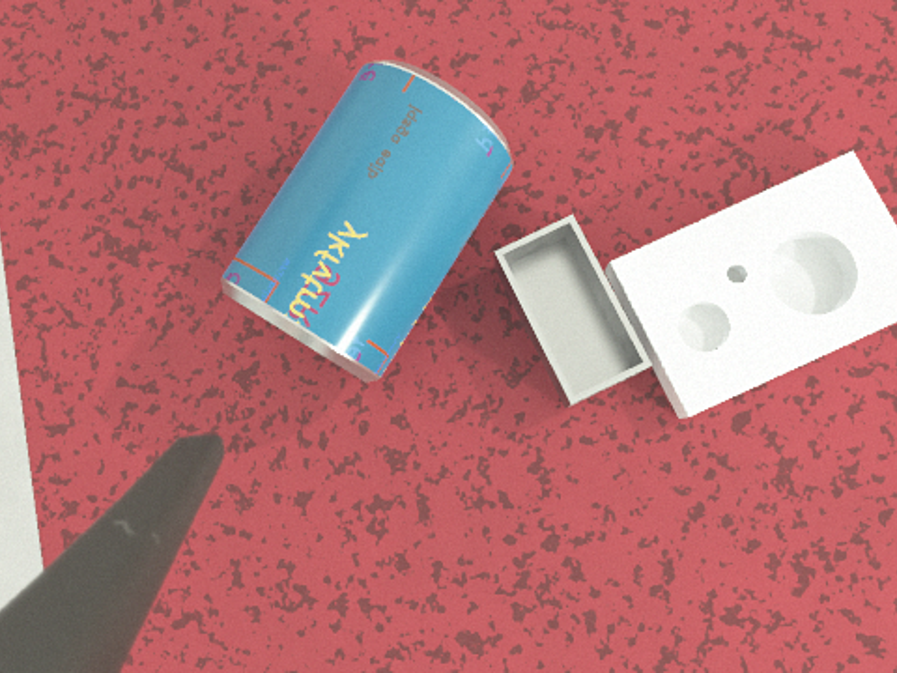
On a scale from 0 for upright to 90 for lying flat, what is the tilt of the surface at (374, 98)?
65 degrees.
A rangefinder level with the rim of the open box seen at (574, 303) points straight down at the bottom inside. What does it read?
2.3 centimeters.
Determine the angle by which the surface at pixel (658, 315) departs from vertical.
90 degrees.
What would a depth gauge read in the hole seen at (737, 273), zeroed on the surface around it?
0.7 centimeters.
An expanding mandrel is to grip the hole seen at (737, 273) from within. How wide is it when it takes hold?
0.8 centimeters.
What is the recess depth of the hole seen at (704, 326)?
0.9 centimeters.
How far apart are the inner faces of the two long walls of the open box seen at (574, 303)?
3.1 centimeters.
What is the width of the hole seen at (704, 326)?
2.1 centimeters.
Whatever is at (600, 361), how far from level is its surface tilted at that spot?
0 degrees.
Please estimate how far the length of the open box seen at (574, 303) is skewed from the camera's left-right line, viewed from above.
65 degrees.
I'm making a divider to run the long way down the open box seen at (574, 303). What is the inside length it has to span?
6.5 centimeters.
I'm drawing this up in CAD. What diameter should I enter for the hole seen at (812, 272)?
3.6 centimeters.
